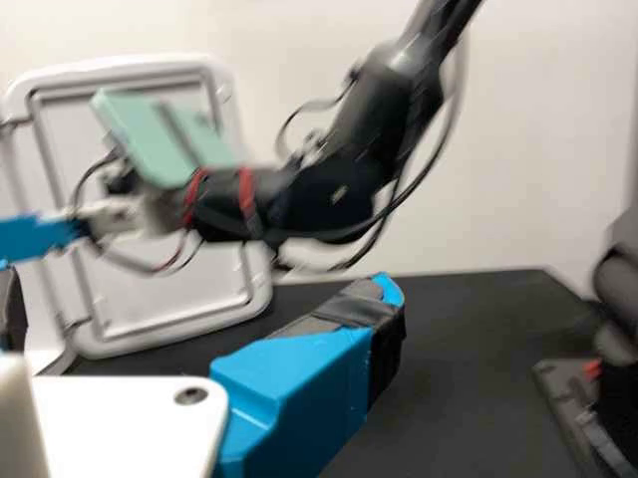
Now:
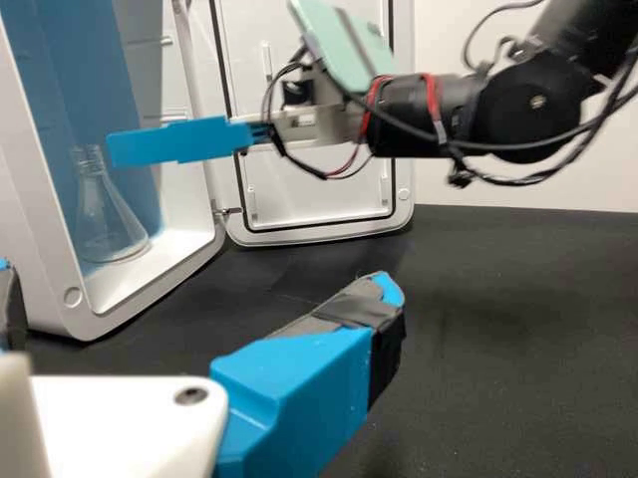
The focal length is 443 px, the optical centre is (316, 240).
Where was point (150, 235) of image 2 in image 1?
out of view
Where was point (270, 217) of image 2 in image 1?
[124, 323]
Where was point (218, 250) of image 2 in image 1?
[72, 363]
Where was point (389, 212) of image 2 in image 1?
[247, 299]
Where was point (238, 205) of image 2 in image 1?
[87, 315]
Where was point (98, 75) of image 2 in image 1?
out of view
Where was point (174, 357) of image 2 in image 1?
out of view
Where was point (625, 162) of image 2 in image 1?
[443, 230]
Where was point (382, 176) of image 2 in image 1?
[234, 267]
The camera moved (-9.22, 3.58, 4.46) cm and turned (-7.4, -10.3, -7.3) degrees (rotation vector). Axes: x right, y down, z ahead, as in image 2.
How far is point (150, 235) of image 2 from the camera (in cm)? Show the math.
In image 1: out of view, so can't triangulate
Depth ≈ 63.5 cm
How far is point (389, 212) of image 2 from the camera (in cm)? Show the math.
In image 1: (247, 299)
Lens distortion: small
With the camera's turn undone = (247, 299) rotated by (7.4, 10.3, 7.3) degrees = (324, 237)
Shift in x = 324 - 389 = -65 px
Pixels from centre = 324 - 316 = 8 px
Depth = (focal length × move right - pixels from centre × move ahead) / shift = (443 × (-9.22) - 8 × 4.46) / (-65) = (-4084.46 - 35.68) / (-65) = -4120.14 / (-65) = 63.4 cm
